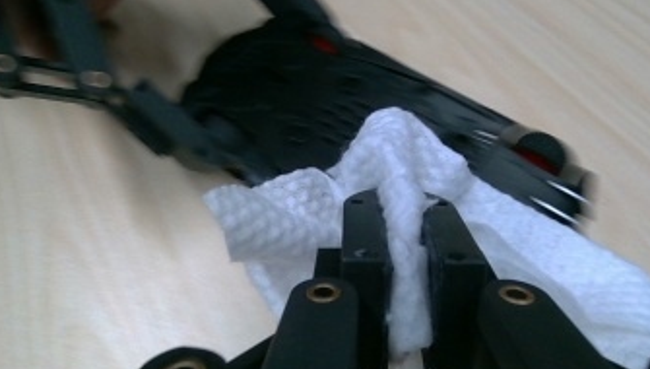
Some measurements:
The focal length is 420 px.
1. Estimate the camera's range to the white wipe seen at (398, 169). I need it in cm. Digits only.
9.6
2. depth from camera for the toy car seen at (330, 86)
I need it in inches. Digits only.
5.9
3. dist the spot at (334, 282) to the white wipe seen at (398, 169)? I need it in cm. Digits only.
3.5
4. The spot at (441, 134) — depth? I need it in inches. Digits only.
5.4
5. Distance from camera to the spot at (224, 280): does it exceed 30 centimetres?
no
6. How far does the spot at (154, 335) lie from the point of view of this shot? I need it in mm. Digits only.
137
